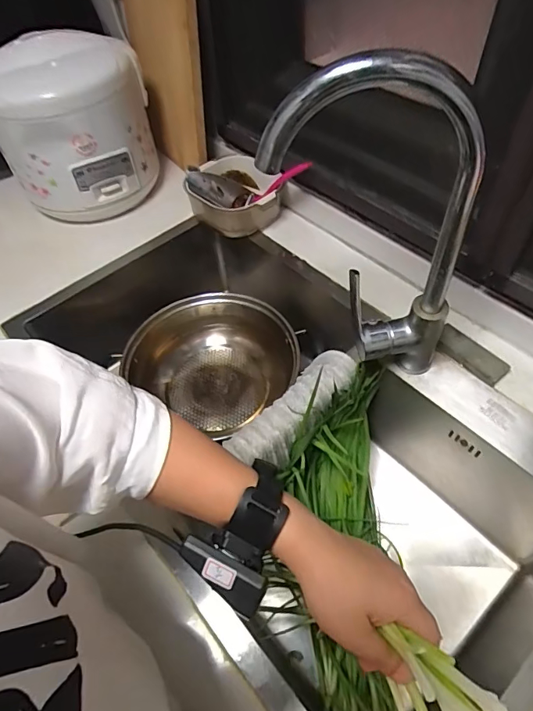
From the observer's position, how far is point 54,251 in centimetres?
80.7

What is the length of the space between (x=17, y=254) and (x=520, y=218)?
81.5 cm

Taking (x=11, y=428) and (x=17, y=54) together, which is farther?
(x=17, y=54)

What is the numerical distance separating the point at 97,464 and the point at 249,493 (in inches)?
4.25

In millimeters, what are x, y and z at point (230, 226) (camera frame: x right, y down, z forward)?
(-62, -219, 754)

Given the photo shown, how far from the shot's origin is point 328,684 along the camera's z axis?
50.0 centimetres

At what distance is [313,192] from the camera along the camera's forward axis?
2.446 feet

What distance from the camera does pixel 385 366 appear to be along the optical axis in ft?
1.947

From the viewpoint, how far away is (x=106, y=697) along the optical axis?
237 mm

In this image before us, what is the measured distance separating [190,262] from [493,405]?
0.601m

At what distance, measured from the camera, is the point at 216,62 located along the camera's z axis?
93.4 centimetres

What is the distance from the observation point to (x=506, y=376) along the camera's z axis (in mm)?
576

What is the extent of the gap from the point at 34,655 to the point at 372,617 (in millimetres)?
210

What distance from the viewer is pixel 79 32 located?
71.8cm

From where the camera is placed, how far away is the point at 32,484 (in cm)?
29.6

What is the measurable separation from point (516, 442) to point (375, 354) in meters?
0.191

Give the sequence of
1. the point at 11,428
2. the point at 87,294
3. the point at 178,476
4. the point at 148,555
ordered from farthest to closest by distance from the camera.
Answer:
the point at 87,294 > the point at 148,555 > the point at 178,476 > the point at 11,428

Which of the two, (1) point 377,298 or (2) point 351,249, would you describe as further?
(2) point 351,249

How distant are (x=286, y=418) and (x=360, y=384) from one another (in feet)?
0.396

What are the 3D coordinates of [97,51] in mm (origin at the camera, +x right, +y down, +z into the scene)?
(-273, -490, 716)

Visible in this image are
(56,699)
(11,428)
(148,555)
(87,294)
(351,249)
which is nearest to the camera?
(56,699)

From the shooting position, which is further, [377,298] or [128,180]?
[128,180]

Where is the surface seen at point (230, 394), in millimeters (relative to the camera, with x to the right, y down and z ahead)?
(-65, 69, 794)
